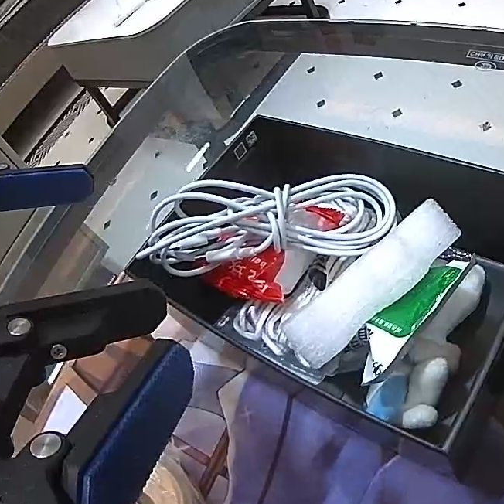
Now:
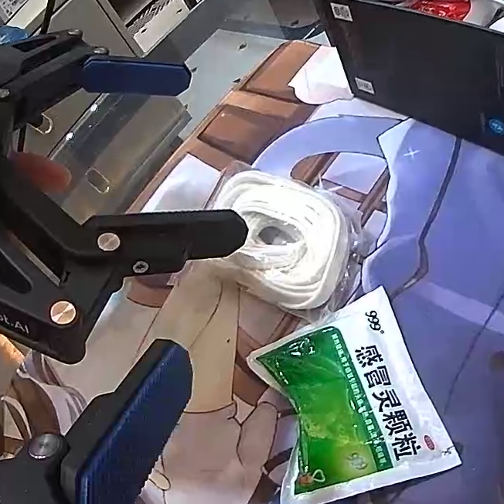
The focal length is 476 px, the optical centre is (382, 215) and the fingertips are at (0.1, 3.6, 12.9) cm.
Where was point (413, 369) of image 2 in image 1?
out of view
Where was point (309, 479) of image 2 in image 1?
out of view
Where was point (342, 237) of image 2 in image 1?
out of view
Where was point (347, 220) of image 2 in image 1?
[191, 493]
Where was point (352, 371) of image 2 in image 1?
out of view
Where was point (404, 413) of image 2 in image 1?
out of view
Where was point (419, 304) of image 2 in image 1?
out of view
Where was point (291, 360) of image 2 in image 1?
out of view
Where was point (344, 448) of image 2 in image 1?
out of view
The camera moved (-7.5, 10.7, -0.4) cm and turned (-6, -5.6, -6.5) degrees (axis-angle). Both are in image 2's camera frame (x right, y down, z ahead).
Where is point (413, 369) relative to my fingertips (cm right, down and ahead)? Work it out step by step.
In image 1: out of view, so can't triangulate
Depth ~ 18.9 cm
Right of the camera ~ 1.3 cm
Down from the camera ~ 6.3 cm
Offset = (right, down, depth) - fingertips = (1.3, 6.3, 18.9) - (0.1, 3.6, 12.9) = (1.2, 2.7, 6.0) cm
Between the fingers? no
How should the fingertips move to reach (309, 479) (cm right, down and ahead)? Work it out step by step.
In image 1: out of view, so can't triangulate
Depth ~ 15.9 cm
Right of the camera ~ -2.8 cm
Down from the camera ~ 10.0 cm
Offset = (right, down, depth) - fingertips = (-2.8, 10.0, 15.9) - (0.1, 3.6, 12.9) = (-2.9, 6.4, 3.0) cm
Between the fingers? no
